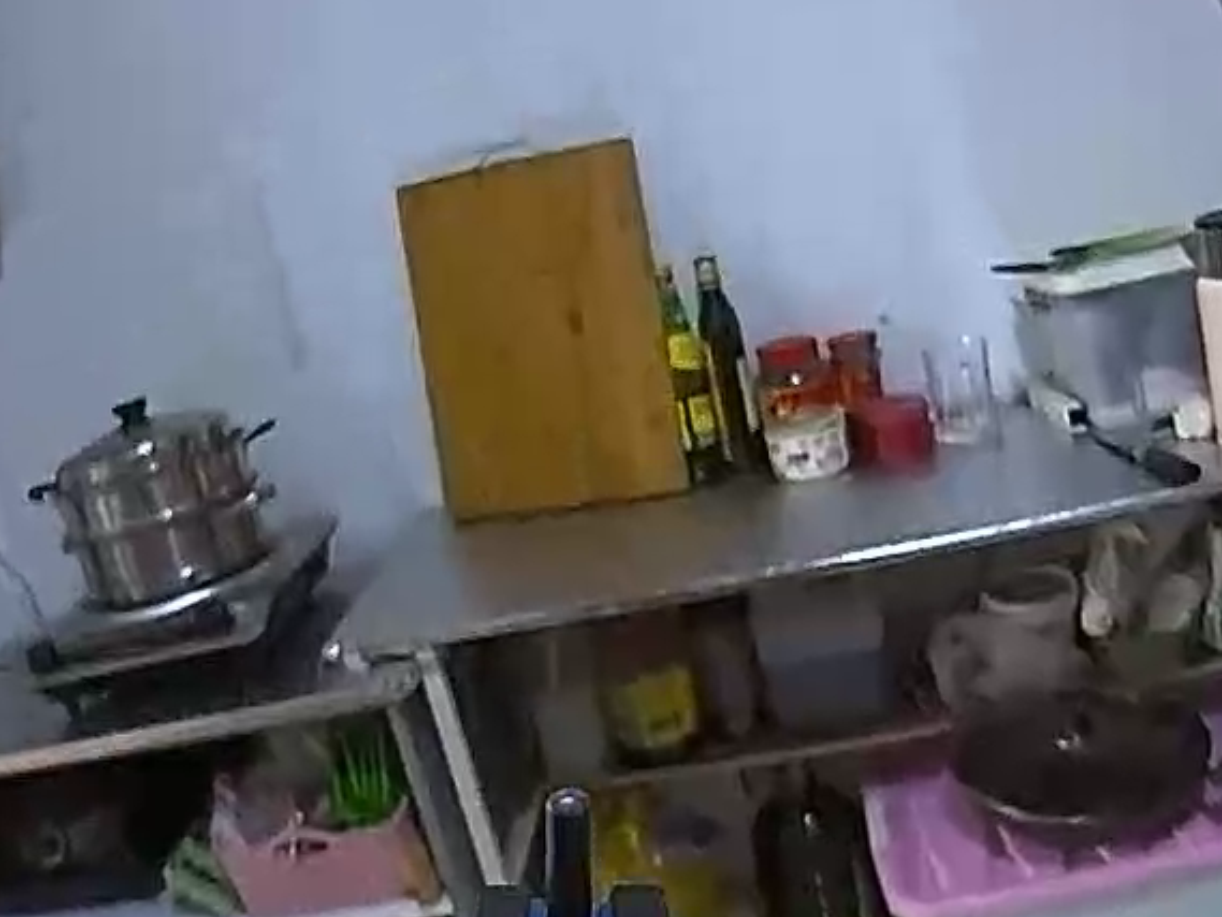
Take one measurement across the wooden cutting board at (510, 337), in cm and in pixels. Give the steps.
Actual span ≈ 30.7 cm
Edge pixels: (421, 352), (659, 313)
Apparent span = √((659 − 421)² + (352 − 313)²) = 241 px
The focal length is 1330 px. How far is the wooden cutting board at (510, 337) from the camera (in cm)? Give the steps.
Depth = focal length × actual span / apparent span = 1330 × 30.7 / 241 = 169.4 cm
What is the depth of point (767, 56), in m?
1.519
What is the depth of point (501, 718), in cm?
154.0
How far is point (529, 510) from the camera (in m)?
1.672
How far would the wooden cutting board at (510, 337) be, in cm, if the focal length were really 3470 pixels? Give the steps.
Depth = focal length × actual span / apparent span = 3470 × 30.7 / 241 = 442.0 cm
